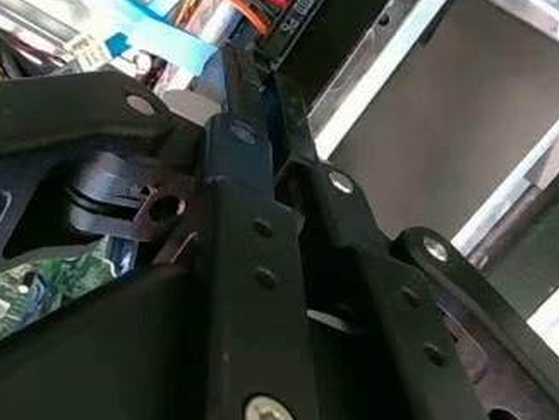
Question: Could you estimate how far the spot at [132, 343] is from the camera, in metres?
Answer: Around 0.076 m

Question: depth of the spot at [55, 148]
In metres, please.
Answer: Around 0.092 m

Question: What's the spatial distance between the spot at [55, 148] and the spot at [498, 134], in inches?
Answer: Around 6.2 in

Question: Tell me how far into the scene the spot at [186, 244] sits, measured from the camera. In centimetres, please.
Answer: Around 9.8 cm

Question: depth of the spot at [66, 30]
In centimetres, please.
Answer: Around 30.0 cm

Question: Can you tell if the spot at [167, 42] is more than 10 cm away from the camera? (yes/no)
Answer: Yes

